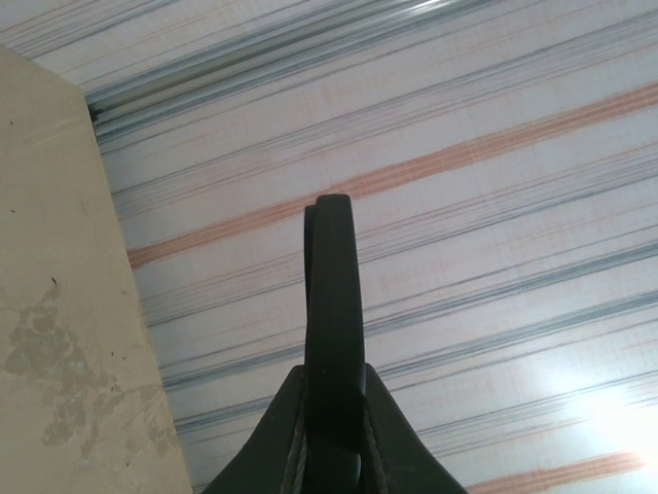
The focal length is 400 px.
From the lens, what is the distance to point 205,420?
26.64 inches

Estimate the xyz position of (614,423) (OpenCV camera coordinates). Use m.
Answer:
(0.448, 0.277, 0.614)

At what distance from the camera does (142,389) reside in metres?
0.563

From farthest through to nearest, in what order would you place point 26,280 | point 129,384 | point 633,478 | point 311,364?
point 633,478 → point 129,384 → point 26,280 → point 311,364

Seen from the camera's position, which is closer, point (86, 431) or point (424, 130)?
point (86, 431)

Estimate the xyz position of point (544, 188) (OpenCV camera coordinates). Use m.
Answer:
(0.345, -0.087, 0.626)

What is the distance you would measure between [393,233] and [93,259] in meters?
0.441

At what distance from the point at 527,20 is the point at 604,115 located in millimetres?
192

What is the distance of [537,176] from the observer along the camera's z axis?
62.7 cm

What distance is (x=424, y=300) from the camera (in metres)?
0.644

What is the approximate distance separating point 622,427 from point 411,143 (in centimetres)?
54.9

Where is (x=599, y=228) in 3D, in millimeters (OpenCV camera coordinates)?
(428, -24, 618)

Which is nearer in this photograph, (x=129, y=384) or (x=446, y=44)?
(x=129, y=384)

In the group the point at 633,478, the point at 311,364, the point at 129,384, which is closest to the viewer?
the point at 311,364

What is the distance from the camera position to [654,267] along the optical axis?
1.999 feet

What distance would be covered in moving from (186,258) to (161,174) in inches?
5.97

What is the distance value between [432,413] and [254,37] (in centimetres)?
66.2

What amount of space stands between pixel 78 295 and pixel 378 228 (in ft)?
1.423

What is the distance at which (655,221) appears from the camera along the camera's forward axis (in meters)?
0.610

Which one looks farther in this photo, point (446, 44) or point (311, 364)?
point (446, 44)

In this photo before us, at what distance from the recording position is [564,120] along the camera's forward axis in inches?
24.54

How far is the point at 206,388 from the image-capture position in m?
0.677

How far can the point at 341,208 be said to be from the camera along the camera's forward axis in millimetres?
113
